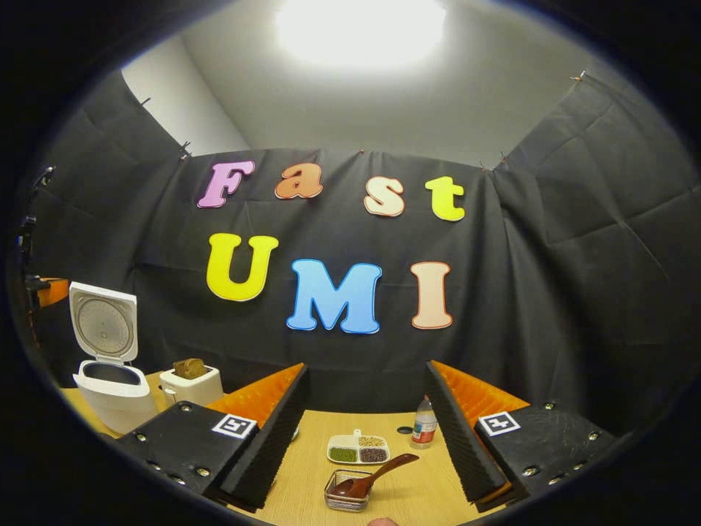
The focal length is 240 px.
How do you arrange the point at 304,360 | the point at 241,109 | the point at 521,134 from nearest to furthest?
the point at 304,360, the point at 521,134, the point at 241,109

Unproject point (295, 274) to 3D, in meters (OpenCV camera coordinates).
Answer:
(-0.219, 0.050, 0.917)

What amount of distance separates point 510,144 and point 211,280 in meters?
2.968

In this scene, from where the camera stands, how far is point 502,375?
0.658 metres

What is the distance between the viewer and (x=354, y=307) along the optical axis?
34.47 inches

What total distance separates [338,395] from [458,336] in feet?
1.759

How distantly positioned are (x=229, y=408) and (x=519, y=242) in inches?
42.67

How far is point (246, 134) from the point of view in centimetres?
242.6

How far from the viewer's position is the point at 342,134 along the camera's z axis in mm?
2352

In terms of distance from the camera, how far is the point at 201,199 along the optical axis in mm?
996

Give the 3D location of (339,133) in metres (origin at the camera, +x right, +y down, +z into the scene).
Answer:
(-0.159, -1.703, 2.350)

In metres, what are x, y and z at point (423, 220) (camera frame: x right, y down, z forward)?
(0.328, -0.215, 1.009)

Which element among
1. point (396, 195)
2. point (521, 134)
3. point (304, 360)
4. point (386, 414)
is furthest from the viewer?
point (521, 134)

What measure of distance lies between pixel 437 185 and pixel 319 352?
3.398 ft

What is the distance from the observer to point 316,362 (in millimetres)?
805

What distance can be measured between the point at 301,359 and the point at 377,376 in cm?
29.4

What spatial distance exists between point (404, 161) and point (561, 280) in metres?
1.036

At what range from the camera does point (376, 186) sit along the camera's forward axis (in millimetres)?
1080

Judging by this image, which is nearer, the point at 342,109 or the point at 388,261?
the point at 388,261

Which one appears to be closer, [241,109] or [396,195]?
[396,195]

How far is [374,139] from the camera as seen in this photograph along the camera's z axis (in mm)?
2357

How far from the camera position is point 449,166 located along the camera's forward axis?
1.170 metres

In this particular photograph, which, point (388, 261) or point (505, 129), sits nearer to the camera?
point (388, 261)
